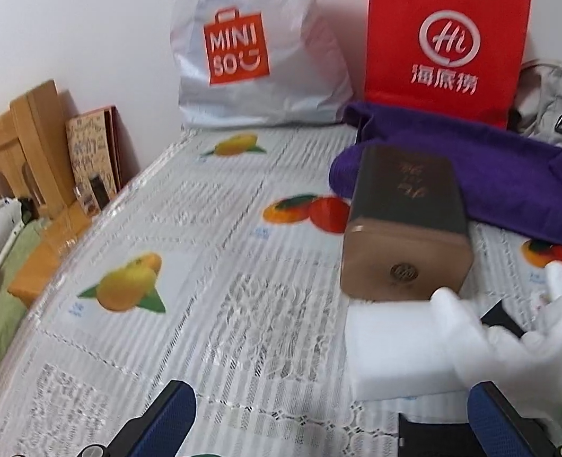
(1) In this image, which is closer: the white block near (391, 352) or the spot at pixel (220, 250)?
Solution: the white block near (391, 352)
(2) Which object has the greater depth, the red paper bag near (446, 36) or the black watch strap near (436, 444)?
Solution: the red paper bag
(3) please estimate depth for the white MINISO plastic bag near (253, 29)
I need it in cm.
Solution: approx. 35 centimetres
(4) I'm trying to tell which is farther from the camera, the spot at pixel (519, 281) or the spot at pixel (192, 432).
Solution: the spot at pixel (519, 281)
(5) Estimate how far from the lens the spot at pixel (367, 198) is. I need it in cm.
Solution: approx. 20 centimetres
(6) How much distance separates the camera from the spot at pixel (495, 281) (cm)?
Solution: approx. 22 centimetres
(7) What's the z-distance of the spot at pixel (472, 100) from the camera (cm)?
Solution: approx. 40 centimetres
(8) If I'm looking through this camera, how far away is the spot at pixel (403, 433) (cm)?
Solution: approx. 14 centimetres
